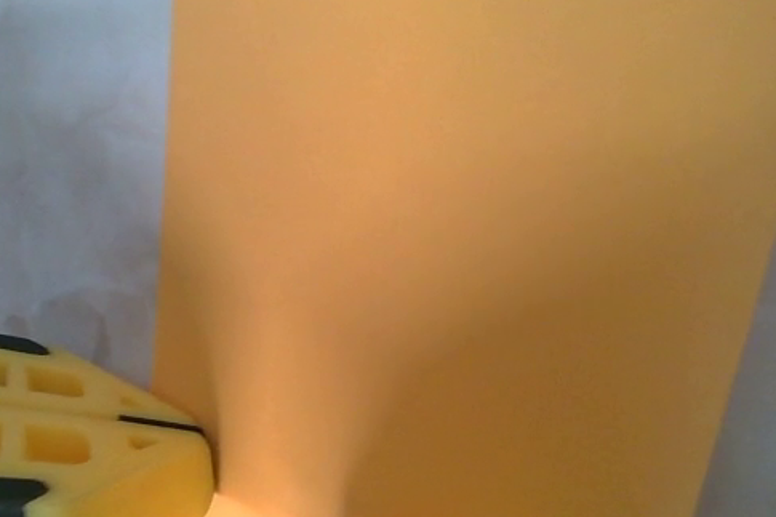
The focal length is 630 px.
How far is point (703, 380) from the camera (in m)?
0.07
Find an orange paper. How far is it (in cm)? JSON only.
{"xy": [480, 178], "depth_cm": 8.4}
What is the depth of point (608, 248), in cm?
7.6
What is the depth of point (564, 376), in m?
0.08
